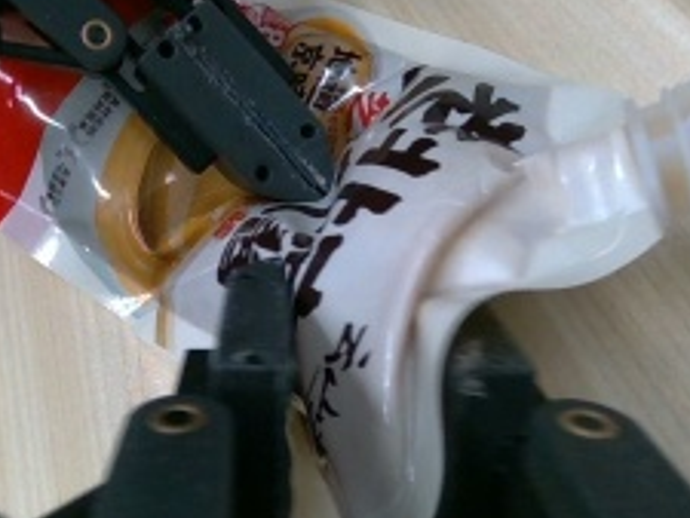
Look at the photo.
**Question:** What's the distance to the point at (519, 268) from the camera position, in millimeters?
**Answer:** 76 mm

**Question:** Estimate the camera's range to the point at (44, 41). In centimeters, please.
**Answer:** 11.0 cm

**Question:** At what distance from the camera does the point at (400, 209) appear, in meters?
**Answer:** 0.081 m

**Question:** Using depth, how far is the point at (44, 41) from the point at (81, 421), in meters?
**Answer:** 0.079 m

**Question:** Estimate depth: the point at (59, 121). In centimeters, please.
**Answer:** 12.6 cm

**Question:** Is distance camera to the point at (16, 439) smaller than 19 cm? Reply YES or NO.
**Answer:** YES

